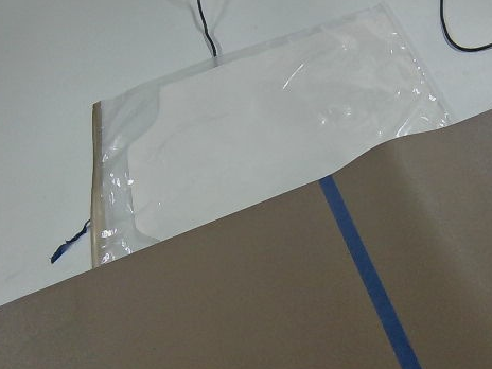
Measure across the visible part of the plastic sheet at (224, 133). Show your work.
Physical size ≈ 37.6 cm
Edges: (93, 185), (416, 58)
Apparent size = √((416 − 93)² + (185 − 58)²) = 347 px
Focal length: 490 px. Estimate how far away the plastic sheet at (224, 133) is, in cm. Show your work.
Depth = focal length × physical size ÷ apparent size = 490 × 37.6 ÷ 347 = 53.1 cm
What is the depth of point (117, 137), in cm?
56.3
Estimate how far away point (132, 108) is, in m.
0.583
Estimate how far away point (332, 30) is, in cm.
58.4
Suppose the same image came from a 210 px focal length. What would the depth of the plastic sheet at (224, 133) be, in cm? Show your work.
Depth = focal length × physical size ÷ apparent size = 210 × 37.6 ÷ 347 = 22.8 cm
